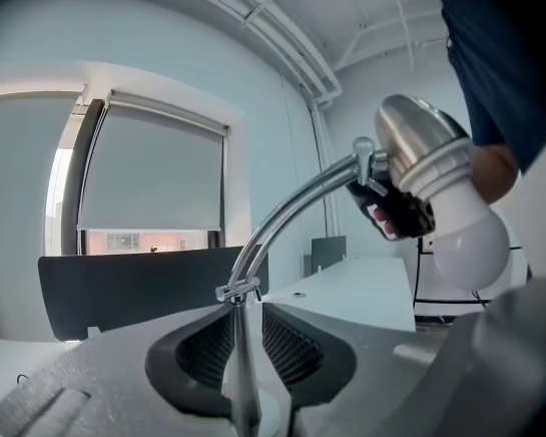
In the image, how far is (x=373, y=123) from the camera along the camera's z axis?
1.54 meters

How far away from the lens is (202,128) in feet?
2.65

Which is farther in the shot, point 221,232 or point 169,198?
point 221,232

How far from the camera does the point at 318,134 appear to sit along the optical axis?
1.70 m

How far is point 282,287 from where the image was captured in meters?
0.88

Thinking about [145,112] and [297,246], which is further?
[297,246]

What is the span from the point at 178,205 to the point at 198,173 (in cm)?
22.1

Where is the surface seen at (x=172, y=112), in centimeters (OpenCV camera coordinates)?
(-53.0, -60.0, 64.0)

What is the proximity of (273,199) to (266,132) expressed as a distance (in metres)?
0.48

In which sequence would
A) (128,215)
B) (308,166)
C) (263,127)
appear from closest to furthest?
(128,215) < (263,127) < (308,166)

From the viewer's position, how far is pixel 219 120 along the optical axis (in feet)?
2.79

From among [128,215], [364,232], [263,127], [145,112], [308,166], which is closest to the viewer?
[128,215]

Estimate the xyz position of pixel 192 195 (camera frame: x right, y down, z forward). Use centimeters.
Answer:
(-42.5, -12.7, 73.8)

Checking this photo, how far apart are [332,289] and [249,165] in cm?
78.8

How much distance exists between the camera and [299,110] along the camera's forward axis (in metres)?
1.48

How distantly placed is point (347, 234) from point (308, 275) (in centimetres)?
86.3

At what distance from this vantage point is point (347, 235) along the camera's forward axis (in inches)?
66.20

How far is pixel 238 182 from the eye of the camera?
814 mm

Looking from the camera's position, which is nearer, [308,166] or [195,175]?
[195,175]

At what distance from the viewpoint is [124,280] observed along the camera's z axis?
27.8cm

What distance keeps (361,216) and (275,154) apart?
1222mm

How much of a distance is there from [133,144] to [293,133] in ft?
3.88

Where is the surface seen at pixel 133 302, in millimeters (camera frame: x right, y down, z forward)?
(-390, 234, 284)
